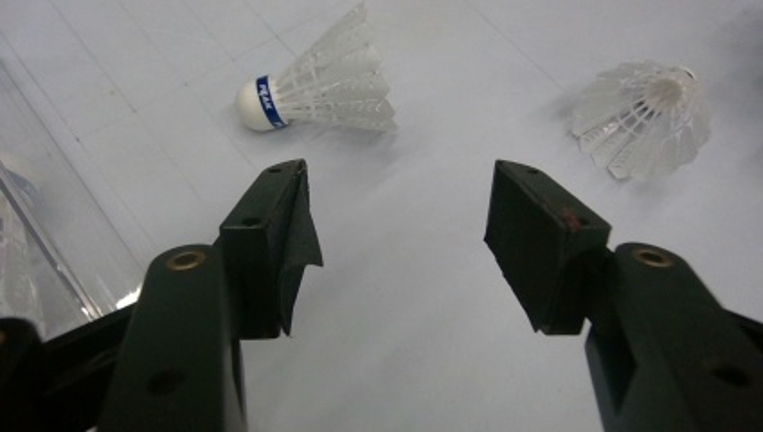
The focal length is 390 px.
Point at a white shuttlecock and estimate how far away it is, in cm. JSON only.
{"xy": [643, 112], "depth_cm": 24.0}
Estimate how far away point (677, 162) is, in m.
0.201
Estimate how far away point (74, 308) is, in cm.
16.7
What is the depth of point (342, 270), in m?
0.188
